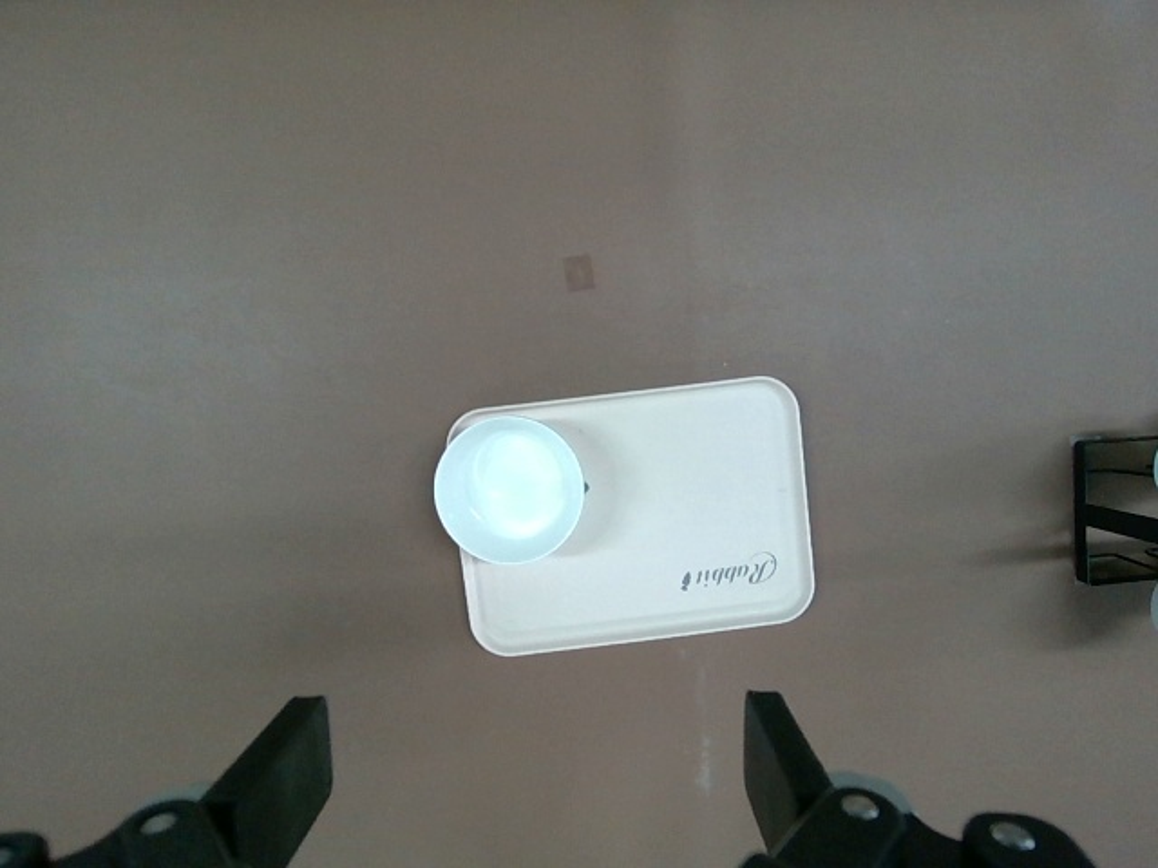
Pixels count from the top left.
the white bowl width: 12.0 cm
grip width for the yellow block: No yellow block in view
